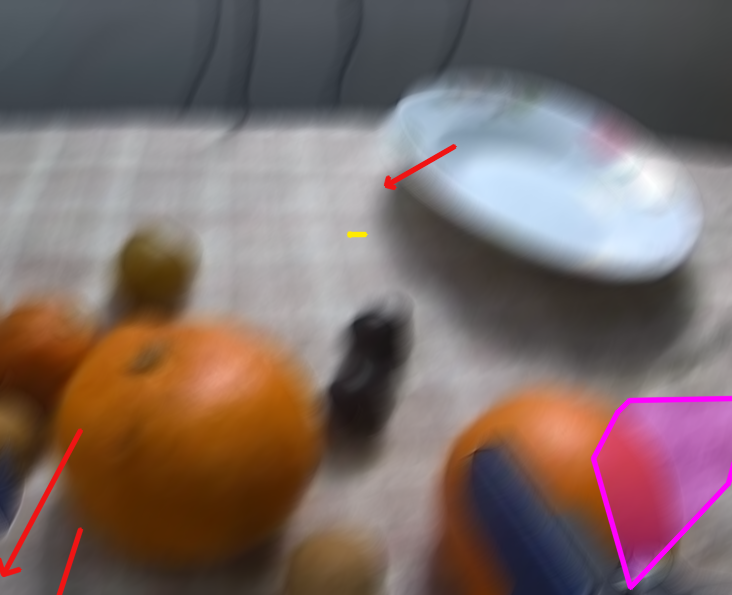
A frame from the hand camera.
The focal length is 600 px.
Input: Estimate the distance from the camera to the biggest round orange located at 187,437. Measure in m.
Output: about 0.131 m
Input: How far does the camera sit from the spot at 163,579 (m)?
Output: about 0.152 m
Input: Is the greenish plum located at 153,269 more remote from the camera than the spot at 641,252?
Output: nope
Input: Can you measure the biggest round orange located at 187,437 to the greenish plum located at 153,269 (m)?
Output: about 0.103 m
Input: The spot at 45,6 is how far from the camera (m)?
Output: about 0.384 m
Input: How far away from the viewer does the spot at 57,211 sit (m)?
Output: about 0.260 m
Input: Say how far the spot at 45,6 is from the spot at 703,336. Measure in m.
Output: about 0.505 m
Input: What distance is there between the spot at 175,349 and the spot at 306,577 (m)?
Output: about 0.069 m
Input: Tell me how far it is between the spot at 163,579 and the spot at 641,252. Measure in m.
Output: about 0.263 m
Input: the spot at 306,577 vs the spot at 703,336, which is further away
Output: the spot at 703,336
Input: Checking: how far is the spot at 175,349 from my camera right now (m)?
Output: about 0.149 m
